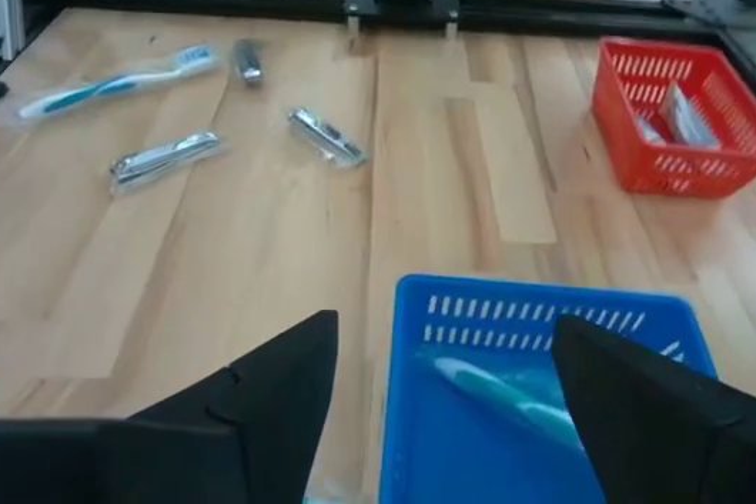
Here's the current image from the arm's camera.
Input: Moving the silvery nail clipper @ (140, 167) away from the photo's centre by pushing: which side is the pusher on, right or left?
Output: Right
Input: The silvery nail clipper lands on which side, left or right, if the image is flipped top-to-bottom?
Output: Left
